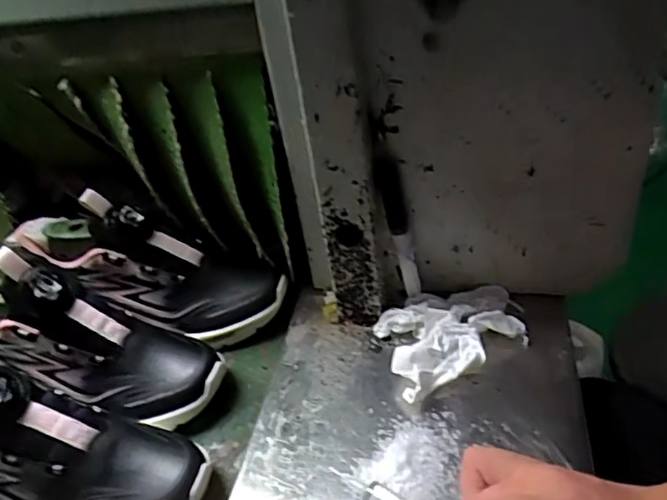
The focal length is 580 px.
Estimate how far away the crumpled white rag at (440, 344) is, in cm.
47.8
